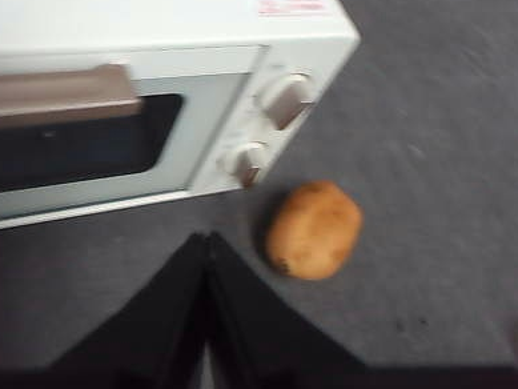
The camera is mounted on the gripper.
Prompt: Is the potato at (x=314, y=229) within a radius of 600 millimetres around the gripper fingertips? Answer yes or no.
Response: Yes.

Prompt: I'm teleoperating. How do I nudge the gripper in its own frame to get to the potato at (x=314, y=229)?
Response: 83 millimetres right; 161 millimetres down; 299 millimetres forward.

